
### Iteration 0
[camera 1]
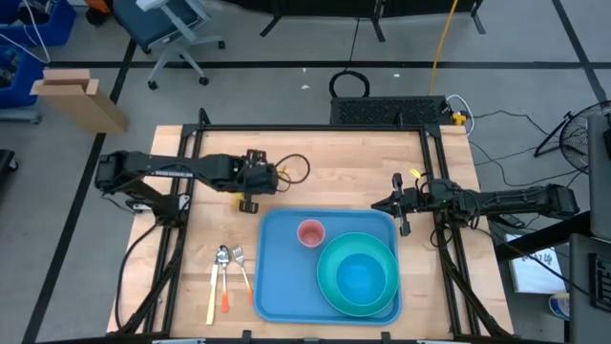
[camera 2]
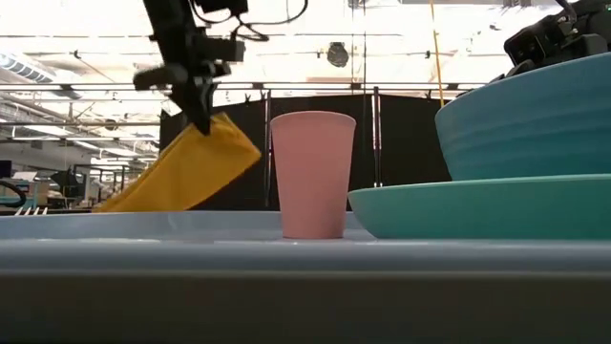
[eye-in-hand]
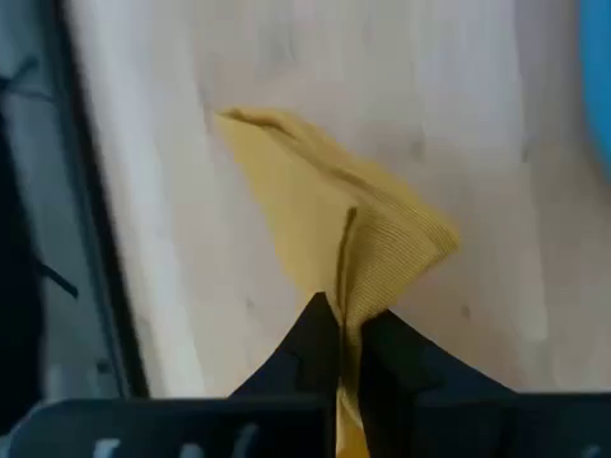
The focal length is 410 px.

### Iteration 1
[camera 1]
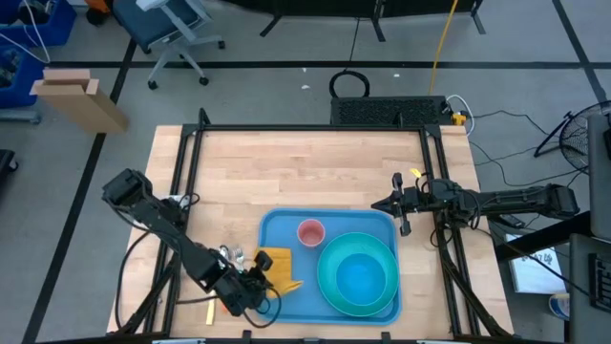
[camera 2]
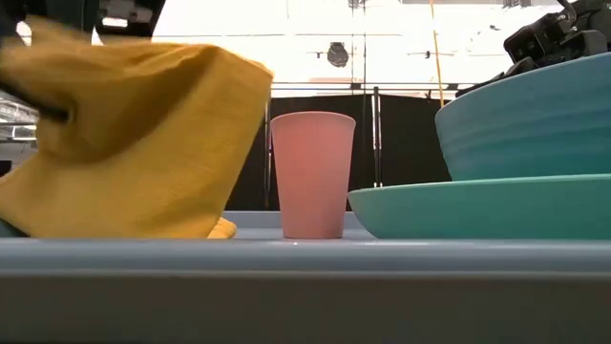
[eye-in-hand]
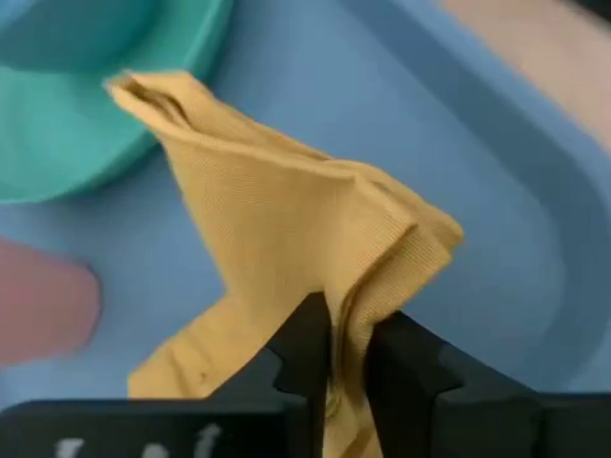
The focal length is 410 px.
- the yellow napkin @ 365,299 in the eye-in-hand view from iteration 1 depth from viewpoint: 8.5 centimeters
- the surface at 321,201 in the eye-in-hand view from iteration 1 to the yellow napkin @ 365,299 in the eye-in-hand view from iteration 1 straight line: 2.5 centimeters
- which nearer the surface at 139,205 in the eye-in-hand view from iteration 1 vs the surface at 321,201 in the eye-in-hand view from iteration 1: the surface at 321,201 in the eye-in-hand view from iteration 1
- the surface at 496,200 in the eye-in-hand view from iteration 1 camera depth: 17.1 centimeters
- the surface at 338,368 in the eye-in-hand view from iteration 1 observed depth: 9.0 centimeters
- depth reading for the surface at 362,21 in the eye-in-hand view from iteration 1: 21.4 centimeters
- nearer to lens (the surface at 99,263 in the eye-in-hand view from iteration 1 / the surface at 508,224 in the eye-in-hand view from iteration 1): the surface at 508,224 in the eye-in-hand view from iteration 1
